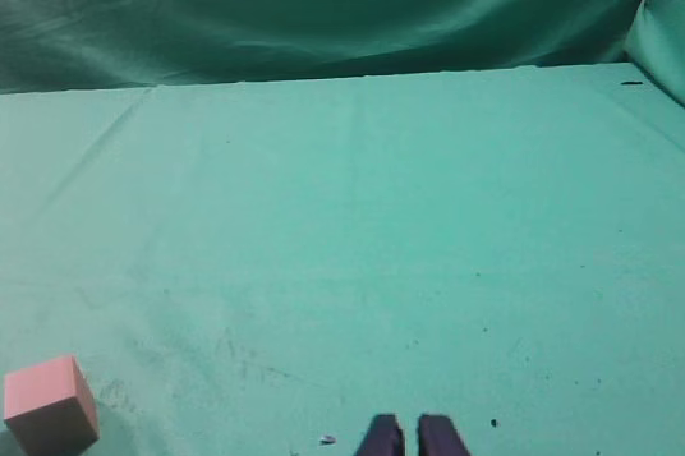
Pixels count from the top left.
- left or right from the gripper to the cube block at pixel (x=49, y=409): Left.
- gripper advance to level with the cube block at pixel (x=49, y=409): 13.8 cm.
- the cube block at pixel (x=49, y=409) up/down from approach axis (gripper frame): 9.5 cm down.
